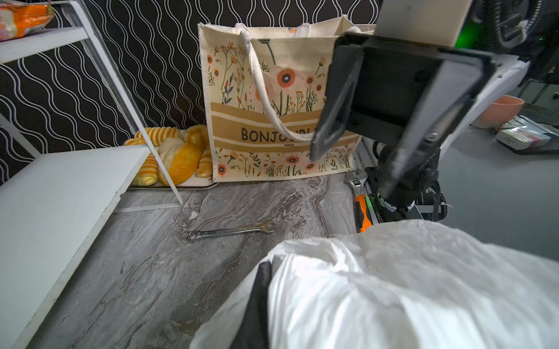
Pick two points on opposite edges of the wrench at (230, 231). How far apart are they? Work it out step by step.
Physical size ≈ 18.1 cm
Edges: (185, 236), (273, 227)
Size in the image = √((273 − 185)² + (236 − 227)²) = 88 px
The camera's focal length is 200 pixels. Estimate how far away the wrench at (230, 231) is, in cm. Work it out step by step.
Depth = focal length × physical size ÷ size in the image = 200 × 18.1 ÷ 88 = 41.1 cm
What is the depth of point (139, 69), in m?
0.604
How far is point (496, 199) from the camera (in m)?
0.417
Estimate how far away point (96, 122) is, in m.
0.575
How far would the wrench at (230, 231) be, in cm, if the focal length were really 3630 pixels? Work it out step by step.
Depth = focal length × physical size ÷ size in the image = 3630 × 18.1 ÷ 88 = 746.6 cm
